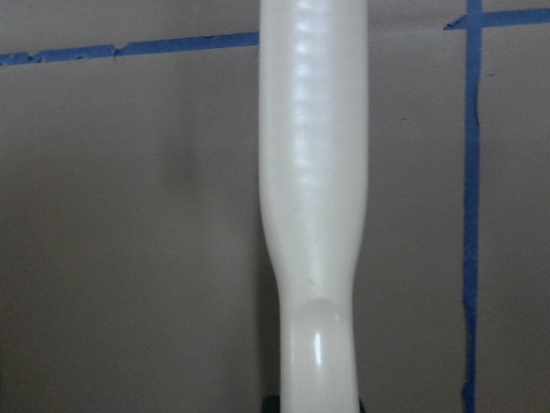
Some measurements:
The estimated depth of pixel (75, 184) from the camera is 32.9 centimeters.
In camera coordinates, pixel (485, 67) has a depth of 27.4 centimeters.
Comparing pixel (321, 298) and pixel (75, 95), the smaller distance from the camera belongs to pixel (321, 298).
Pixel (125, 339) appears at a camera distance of 32.8 centimeters.
